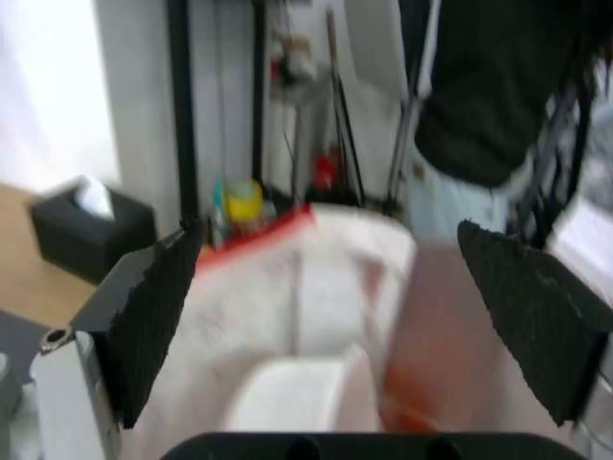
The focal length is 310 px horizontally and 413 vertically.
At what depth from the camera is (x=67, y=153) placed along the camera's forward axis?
0.730 metres

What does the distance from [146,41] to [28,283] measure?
18.30 inches

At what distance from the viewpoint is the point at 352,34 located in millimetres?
1690

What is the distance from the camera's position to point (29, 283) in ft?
1.946

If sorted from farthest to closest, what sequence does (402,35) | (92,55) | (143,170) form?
(402,35) → (143,170) → (92,55)

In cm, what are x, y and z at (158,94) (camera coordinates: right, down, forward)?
(-38.9, -26.2, 80.4)

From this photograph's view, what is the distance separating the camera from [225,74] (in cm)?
101.5

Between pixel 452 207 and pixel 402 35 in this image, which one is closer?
pixel 452 207

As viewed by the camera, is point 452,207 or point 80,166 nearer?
point 80,166

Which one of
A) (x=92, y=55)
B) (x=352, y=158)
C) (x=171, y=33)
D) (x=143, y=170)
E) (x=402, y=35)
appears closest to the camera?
(x=92, y=55)

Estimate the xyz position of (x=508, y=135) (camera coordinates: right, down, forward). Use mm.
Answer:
(508, -177, 788)

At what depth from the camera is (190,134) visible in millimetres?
811

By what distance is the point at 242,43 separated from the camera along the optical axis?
3.605 ft

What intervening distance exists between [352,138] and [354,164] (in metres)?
0.180

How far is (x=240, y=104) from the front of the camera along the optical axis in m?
1.159

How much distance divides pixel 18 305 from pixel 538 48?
44.86 inches

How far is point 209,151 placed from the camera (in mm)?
1011

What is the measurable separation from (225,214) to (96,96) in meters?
0.391

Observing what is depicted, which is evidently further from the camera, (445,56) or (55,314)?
(445,56)

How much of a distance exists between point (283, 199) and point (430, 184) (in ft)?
3.279

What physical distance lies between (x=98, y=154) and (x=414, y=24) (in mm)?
1358

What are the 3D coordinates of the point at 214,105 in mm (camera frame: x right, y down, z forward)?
(-298, -295, 989)

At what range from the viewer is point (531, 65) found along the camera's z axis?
2.387 feet
